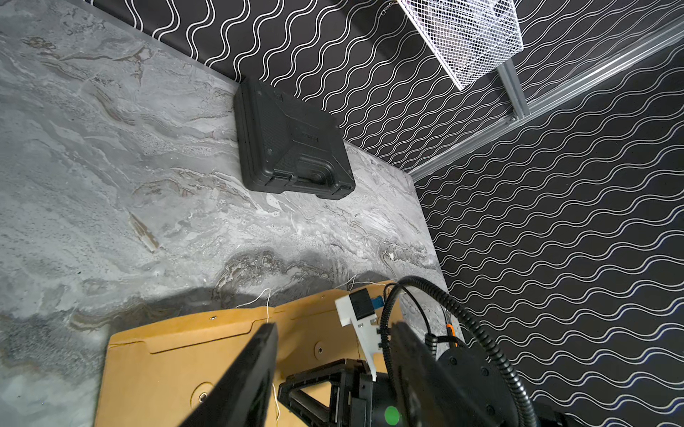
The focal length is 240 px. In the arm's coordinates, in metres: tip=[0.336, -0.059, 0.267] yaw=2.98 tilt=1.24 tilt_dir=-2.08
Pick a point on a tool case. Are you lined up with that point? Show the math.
Tool case: pixel (293, 153)
Spot straight below the gripper: (164, 369)
Error right in the picture: about 0.070 m
Error up in the picture: about 0.290 m
Picture right, in the arm's axes = (cos(yaw), sin(yaw)) = (cos(2.98), sin(2.98)) = (-0.987, 0.161)
Picture up, in the arm's axes = (-sin(yaw), cos(yaw)) = (-0.161, -0.987)
Move = error right * picture right + error up * picture up = 0.070 * (-0.987, 0.161) + 0.290 * (-0.161, -0.987) = (-0.116, -0.275) m
Goal = tip + move = (0.336, -0.059) + (-0.116, -0.275) = (0.220, -0.334) m
Distance to move = sqrt((-0.116)^2 + (-0.275)^2) = 0.298 m
Lined up (within 0.02 m)? 0.298 >= 0.02, so no
